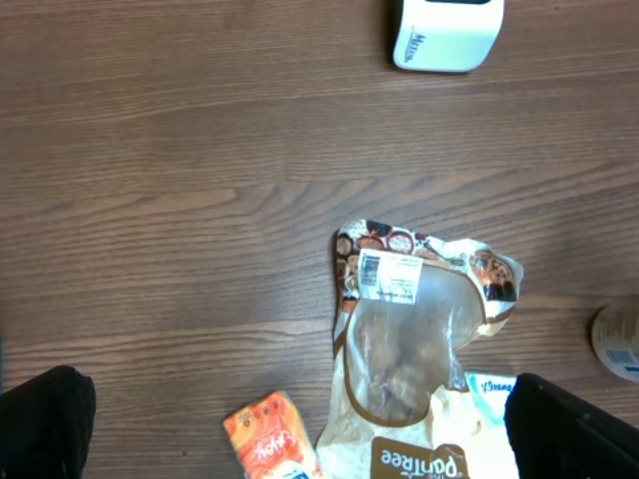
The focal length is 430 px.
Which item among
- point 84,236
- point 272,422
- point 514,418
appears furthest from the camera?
point 84,236

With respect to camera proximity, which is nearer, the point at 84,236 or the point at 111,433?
the point at 111,433

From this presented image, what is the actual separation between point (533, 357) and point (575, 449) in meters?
0.339

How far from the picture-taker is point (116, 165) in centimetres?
38.9

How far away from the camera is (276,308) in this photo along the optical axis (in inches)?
14.56

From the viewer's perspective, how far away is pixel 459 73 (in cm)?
44.3

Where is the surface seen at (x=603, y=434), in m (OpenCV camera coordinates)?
(0.045, 0.031, 0.070)

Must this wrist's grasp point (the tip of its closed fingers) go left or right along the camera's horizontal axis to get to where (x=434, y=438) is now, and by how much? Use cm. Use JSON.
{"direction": "right", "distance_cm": 8.7}

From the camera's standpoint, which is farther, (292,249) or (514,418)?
(292,249)

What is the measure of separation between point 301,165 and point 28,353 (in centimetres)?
28.4

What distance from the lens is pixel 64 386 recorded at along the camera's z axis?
8.4 centimetres

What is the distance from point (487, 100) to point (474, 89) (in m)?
0.017

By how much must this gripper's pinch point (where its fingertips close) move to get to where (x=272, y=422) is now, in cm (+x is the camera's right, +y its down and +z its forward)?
(-2.9, 10.3, 22.7)

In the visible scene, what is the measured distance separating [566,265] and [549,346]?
0.249 ft

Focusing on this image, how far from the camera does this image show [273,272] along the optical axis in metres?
0.377

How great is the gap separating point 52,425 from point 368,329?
11.07 inches

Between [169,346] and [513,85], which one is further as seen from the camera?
[513,85]

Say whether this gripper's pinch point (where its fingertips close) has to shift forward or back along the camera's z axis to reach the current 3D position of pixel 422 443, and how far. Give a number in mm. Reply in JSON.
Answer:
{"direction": "forward", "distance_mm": 212}

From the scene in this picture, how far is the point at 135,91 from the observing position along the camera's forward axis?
41.0 cm

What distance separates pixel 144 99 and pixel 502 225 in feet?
1.176

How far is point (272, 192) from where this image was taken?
39.5 cm

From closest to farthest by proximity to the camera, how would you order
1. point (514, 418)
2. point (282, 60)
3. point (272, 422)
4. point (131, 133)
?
1. point (514, 418)
2. point (272, 422)
3. point (131, 133)
4. point (282, 60)

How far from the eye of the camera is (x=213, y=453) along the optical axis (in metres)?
0.338

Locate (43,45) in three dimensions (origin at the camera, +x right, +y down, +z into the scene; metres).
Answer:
(-0.277, -0.194, 0.414)

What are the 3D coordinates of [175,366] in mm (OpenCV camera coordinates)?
(-120, 105, 351)

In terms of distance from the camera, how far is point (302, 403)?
13.90 inches

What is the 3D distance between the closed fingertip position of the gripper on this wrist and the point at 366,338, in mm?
258
